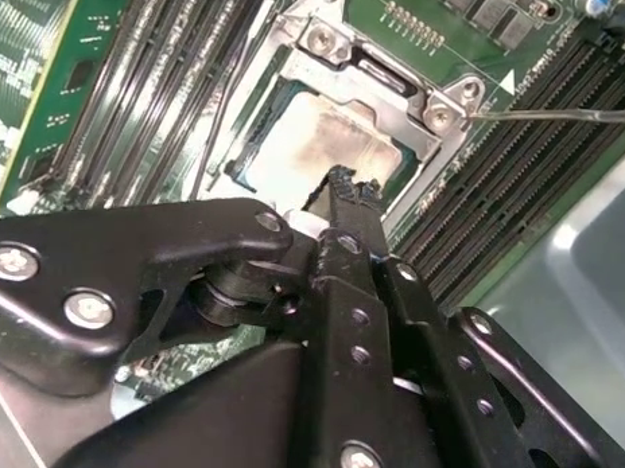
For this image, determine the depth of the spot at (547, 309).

192 millimeters

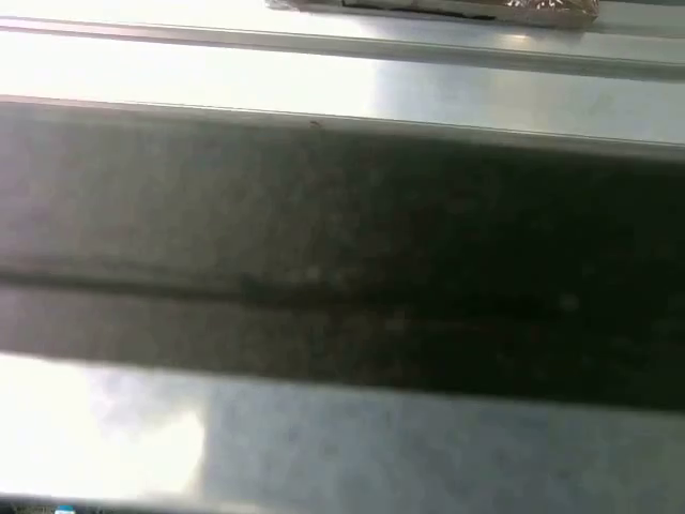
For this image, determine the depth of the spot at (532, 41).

202 millimeters

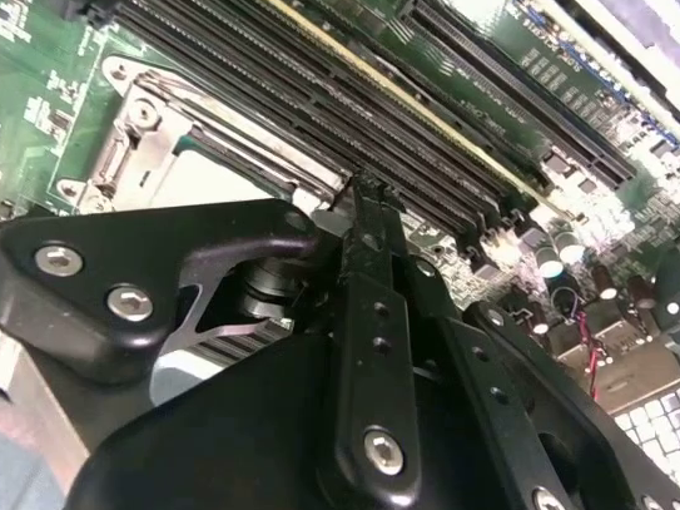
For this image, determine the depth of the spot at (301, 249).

106 millimeters

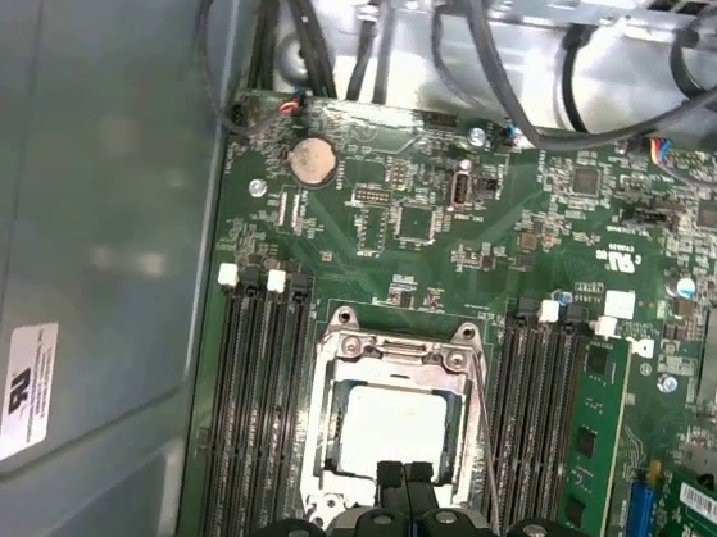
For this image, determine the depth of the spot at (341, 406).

224 millimeters

